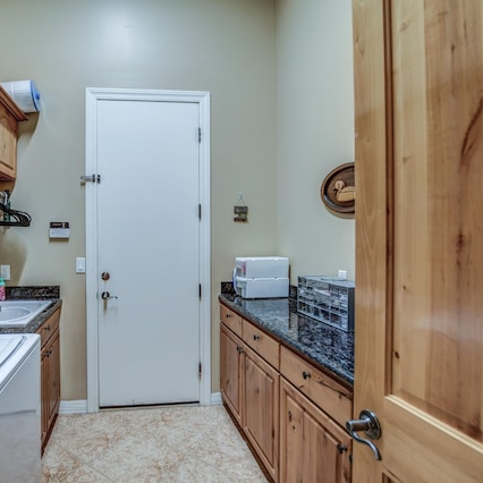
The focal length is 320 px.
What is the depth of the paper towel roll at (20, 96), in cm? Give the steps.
Edges: (13, 80), (38, 112)
True size ≈ 28.8 cm
Apparent size = sqrt((38 - 13)^2 + (112 - 80)^2) = 41 px
Distance = focal length * true size / apparent size = 320 * 28.8 / 41 = 224.8 cm
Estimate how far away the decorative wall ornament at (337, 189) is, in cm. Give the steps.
Edges: (343, 163), (343, 217)
True size ≈ 31.1 cm
Apparent size = 217 - 163 = 54 px
Distance = focal length * true size / apparent size = 320 * 31.1 / 54 = 184.3 cm
